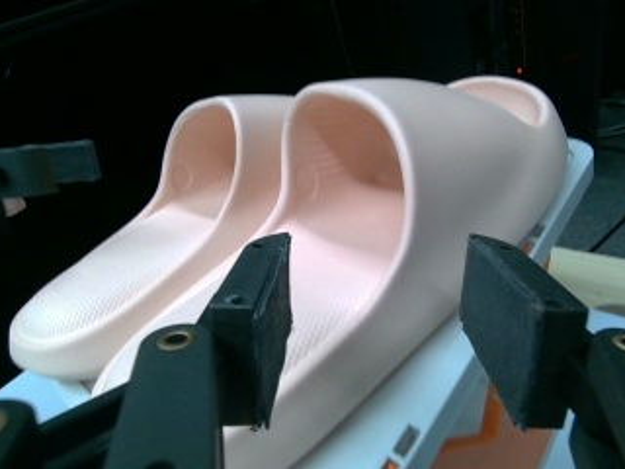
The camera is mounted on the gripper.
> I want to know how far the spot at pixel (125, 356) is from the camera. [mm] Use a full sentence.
The spot at pixel (125, 356) appears at a camera distance of 160 mm.
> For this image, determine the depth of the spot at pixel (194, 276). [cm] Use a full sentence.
Along the camera's viewing axis, the spot at pixel (194, 276) is 20.7 cm out.
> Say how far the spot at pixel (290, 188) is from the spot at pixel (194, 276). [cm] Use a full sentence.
The distance from the spot at pixel (290, 188) to the spot at pixel (194, 276) is 6.3 cm.
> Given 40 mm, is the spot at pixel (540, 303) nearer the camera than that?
Nope.
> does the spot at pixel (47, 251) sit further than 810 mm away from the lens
Yep.
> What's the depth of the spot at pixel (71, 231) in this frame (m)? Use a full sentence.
From where the picture was taken, the spot at pixel (71, 231) is about 1.088 m away.
